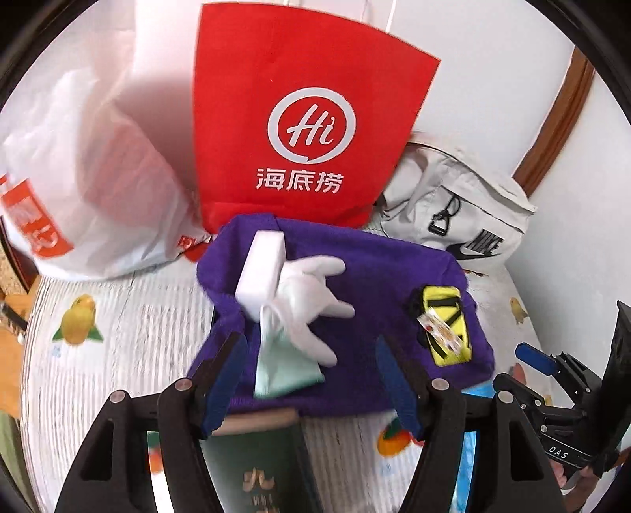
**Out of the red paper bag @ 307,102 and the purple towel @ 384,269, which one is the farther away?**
It would be the purple towel.

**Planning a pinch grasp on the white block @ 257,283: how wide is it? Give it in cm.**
3.6 cm or so.

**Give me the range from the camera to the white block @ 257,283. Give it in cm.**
About 20.9 cm.

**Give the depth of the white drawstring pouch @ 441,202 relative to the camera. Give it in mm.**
Roughly 295 mm.

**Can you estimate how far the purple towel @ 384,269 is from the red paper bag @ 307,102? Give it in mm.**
Roughly 233 mm.

